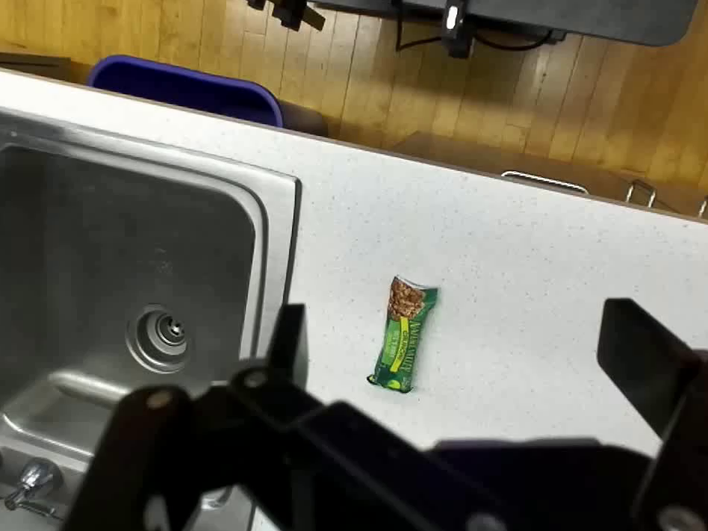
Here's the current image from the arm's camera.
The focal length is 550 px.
(1) How far is the chocolate bar at (402, 337) from where the picture was taken? I need it in inches.
Solution: 23.2 inches.
(2) If you measured from the camera, would point (499, 152) or point (321, 310) be closer?
Solution: Point (321, 310).
(3) Tell me if point (308, 72) is farther away than point (46, 114). Return a boolean.
Solution: True
(4) How far does the chocolate bar at (402, 337) sit from point (323, 117)? I need it in inches.
Solution: 37.9 inches.
(5) Let me check the distance from point (400, 208) to point (658, 85). I need it in inches.
Solution: 39.3 inches.
(6) Find the depth of point (323, 117). I need it in inches.
Solution: 56.1 inches.
